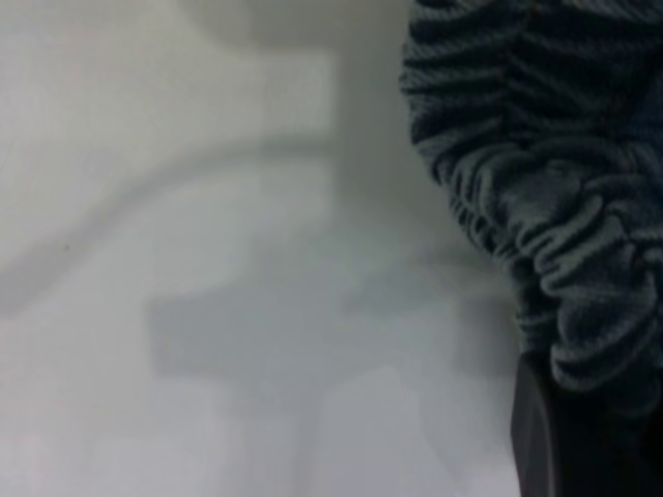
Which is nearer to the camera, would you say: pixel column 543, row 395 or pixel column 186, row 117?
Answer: pixel column 543, row 395
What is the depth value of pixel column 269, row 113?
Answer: approx. 0.130m
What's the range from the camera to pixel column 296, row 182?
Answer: approx. 0.134m
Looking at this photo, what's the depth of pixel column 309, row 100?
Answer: approx. 0.130m
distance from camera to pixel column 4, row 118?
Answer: approx. 0.129m
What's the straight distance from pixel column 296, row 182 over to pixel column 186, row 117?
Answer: approx. 0.026m
